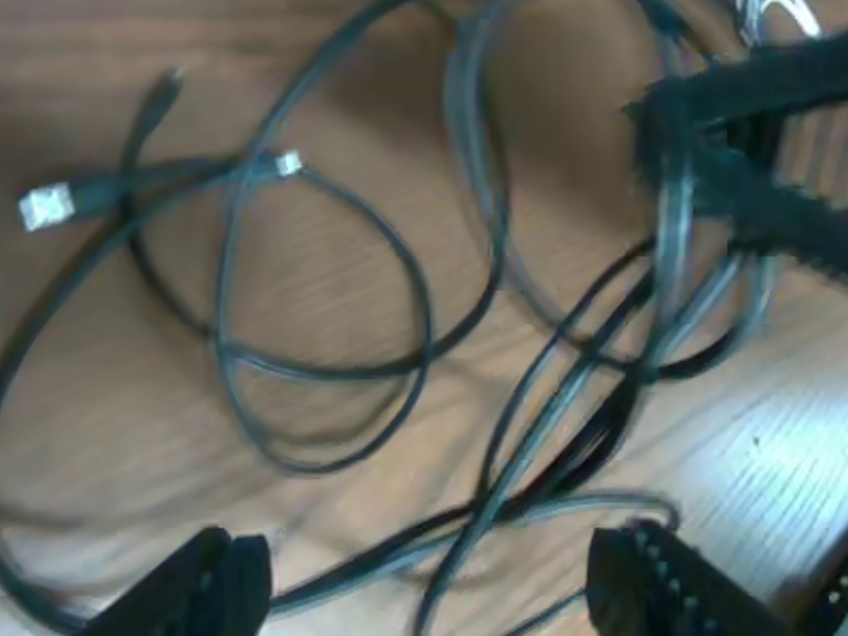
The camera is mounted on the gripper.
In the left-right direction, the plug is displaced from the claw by 14 centimetres left.
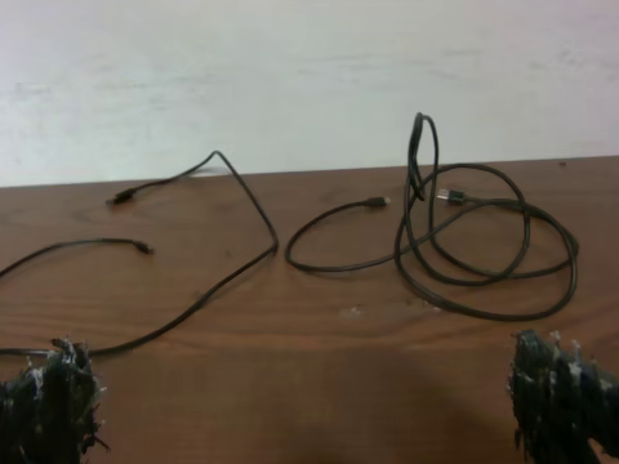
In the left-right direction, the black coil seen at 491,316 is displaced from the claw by 16 centimetres right.
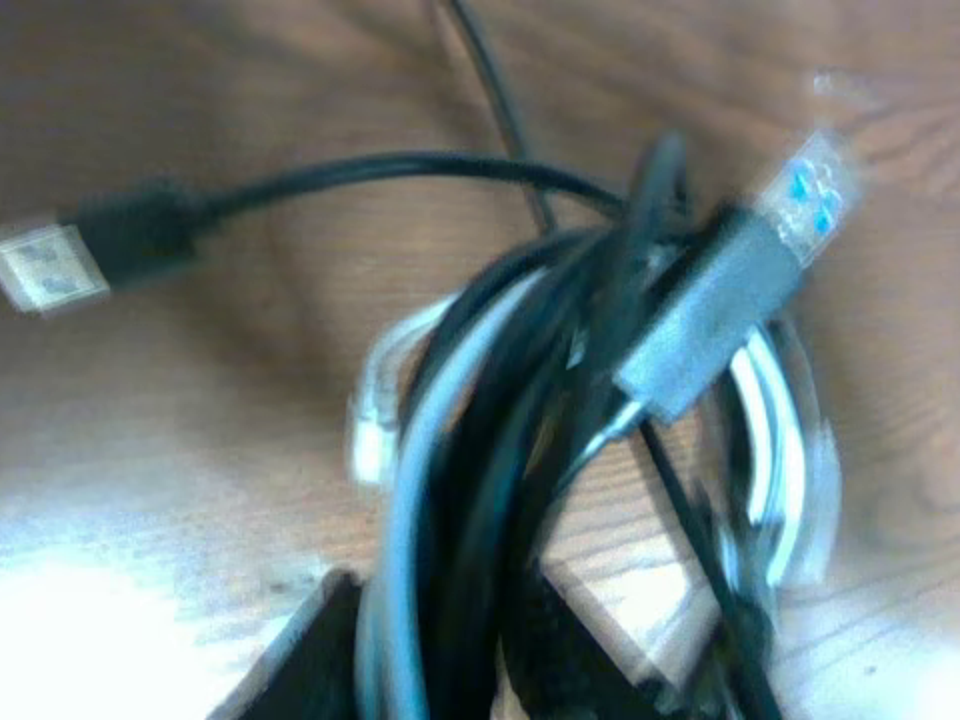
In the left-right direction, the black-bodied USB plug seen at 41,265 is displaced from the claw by 9 centimetres left.
